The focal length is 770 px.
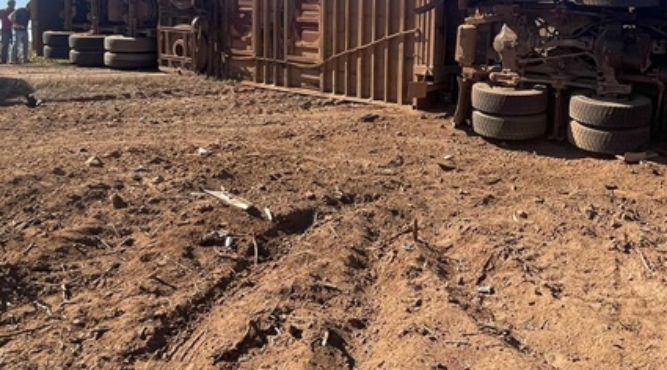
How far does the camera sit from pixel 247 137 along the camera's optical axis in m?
8.98

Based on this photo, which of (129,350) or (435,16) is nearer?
(129,350)

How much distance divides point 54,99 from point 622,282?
9.14 metres

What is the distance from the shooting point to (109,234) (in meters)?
5.44

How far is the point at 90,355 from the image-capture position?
3.99 meters

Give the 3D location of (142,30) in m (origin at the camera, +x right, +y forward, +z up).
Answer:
(-3.79, 16.69, 3.14)

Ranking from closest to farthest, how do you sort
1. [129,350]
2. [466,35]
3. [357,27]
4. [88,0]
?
[129,350]
[466,35]
[357,27]
[88,0]

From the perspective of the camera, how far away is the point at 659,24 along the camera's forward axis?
773cm

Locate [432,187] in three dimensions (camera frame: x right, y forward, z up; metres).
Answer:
(0.92, 7.07, -0.02)

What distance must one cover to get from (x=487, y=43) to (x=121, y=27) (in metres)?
10.1

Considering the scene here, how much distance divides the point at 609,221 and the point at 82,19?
1484 cm

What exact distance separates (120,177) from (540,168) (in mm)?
3971

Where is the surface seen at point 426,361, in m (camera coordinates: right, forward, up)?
(0.47, 3.86, -0.89)

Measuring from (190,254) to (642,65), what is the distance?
17.1 ft

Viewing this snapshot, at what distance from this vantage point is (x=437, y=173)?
7.57m

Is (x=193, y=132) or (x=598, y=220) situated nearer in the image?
(x=598, y=220)

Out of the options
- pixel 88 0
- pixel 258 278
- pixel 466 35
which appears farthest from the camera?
pixel 88 0

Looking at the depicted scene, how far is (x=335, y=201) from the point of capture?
6.37m

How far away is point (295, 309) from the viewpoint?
4486 mm

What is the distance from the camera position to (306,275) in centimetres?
491

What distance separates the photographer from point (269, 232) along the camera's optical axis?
5.60 meters

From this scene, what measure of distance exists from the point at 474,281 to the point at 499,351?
1.08 m
